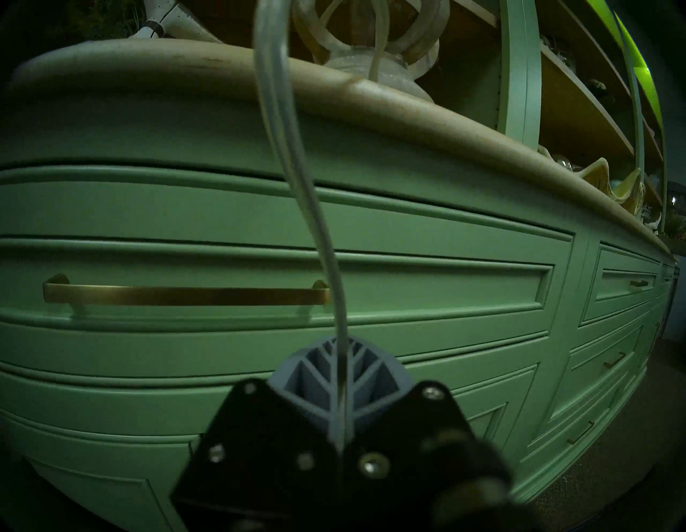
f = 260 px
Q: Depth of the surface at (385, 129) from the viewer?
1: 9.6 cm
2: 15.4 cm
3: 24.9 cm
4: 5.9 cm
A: 2
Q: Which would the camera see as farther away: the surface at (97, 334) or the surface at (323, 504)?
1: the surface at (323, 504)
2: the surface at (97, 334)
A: 2
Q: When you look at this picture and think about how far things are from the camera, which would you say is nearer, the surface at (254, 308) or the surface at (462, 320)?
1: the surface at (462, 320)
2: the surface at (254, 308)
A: 2
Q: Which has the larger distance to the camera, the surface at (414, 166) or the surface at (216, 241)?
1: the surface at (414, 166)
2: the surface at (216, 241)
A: 1
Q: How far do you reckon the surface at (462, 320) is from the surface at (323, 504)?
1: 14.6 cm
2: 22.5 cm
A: 2
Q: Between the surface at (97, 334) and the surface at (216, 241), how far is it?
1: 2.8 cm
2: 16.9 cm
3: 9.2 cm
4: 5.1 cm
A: 3
